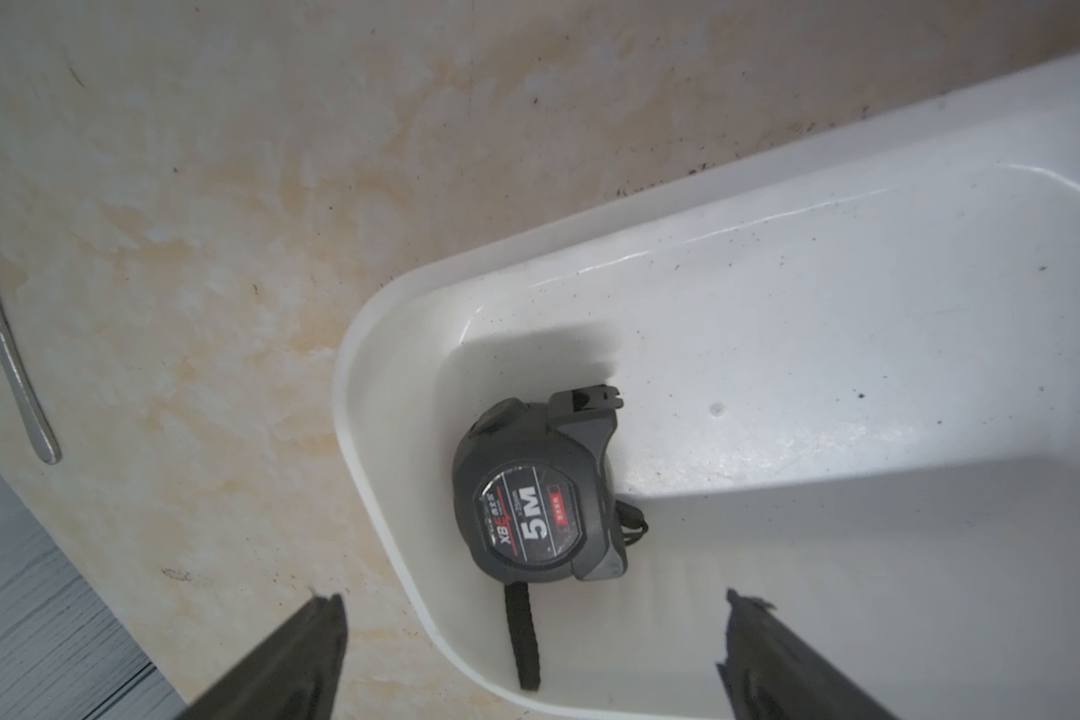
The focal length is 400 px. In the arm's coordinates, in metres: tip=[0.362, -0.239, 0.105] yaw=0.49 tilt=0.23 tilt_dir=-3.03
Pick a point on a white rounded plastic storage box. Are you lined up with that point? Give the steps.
White rounded plastic storage box: at (822, 306)
Going straight down, the gripper lands at: (549, 474)
Offset right in the image ≈ 0.088 m
Offset up in the image ≈ 0.053 m
Image right, in the arm's axes = (cos(yaw), sin(yaw)) = (cos(0.49), sin(0.49)) = (0.882, 0.471)
Image up, in the arm's axes = (-sin(yaw), cos(yaw)) = (-0.471, 0.882)
Move = offset right × image right + offset up × image up = 0.088 × (0.882, 0.471) + 0.053 × (-0.471, 0.882) = (0.053, 0.088) m
Target = tip + move = (0.362, -0.239) + (0.053, 0.088) = (0.415, -0.151) m
Length of the move = √(0.053² + 0.088²) = 0.103 m
Lined up (within 0.02 m)? 0.103 ≥ 0.02, so no
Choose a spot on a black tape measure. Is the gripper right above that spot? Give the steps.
Black tape measure: at (542, 518)
Going straight down, the gripper lands at: (549, 474)
Offset right in the image ≈ -0.002 m
Offset up in the image ≈ -0.018 m
Image right, in the arm's axes = (cos(yaw), sin(yaw)) = (cos(0.49), sin(0.49)) = (0.882, 0.471)
Image up, in the arm's axes = (-sin(yaw), cos(yaw)) = (-0.471, 0.882)
Move = offset right × image right + offset up × image up = -0.002 × (0.882, 0.471) + (-0.018) × (-0.471, 0.882) = (0.007, -0.017) m
Target = tip + move = (0.362, -0.239) + (0.007, -0.017) = (0.369, -0.256) m
Length of the move = √(0.007² + (-0.017)²) = 0.018 m
Lined up (within 0.02 m)? 0.018 < 0.02, so yes
